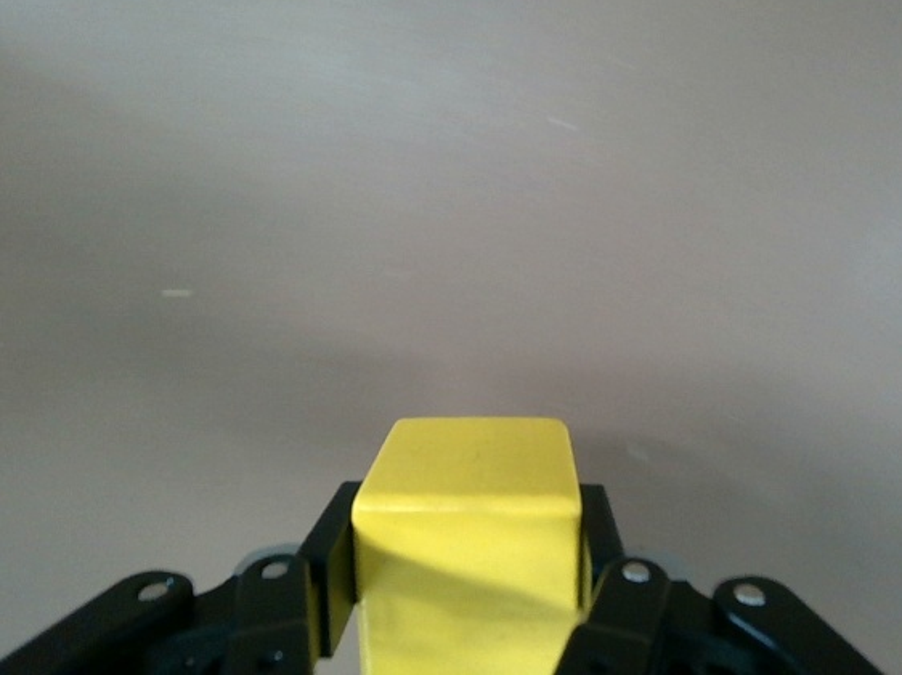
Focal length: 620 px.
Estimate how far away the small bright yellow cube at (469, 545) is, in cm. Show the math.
Real span ≈ 4.9 cm
Opposite edges: (353, 545), (585, 545)
Span in the image = 585 - 353 = 232 px
Depth = focal length · real span / span in the image = 620 · 4.9 / 232 = 13.1 cm
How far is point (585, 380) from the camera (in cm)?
26.9
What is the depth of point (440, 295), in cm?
27.3
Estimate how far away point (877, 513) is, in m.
0.262
